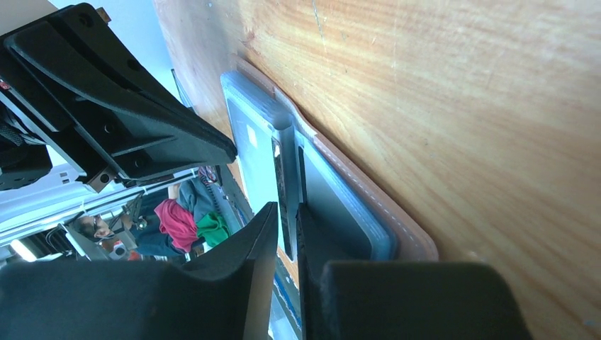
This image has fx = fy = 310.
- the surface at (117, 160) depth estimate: 197 mm.
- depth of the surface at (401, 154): 79 mm.
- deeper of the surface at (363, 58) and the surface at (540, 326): The surface at (363, 58).
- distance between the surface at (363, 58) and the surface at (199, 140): 126 mm.
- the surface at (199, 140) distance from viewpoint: 181 mm.
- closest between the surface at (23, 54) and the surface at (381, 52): The surface at (381, 52).
